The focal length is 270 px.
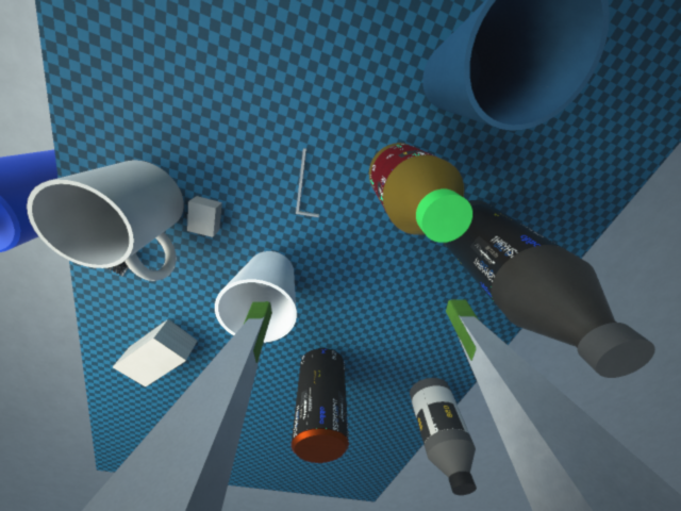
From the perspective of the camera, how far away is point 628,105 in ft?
0.867

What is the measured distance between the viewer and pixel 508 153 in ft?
0.923

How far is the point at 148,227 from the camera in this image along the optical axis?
0.777ft

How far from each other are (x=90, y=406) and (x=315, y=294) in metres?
0.432

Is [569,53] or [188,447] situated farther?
[569,53]

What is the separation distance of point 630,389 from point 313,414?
2.324 m

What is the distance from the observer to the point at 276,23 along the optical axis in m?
0.226

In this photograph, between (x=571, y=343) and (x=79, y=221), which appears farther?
(x=79, y=221)

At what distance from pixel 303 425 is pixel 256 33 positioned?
1.261 ft

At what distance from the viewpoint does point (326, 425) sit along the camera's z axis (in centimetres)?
30.0

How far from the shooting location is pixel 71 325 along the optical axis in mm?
1271

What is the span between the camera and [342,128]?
0.867ft

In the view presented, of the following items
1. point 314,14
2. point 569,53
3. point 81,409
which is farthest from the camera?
point 81,409

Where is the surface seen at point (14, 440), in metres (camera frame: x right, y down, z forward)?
(-2.003, 1.134, 1.671)

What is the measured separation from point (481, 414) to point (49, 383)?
2.477m

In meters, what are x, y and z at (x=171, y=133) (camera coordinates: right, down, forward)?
(-0.162, -0.117, 0.261)

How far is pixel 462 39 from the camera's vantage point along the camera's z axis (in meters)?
0.155
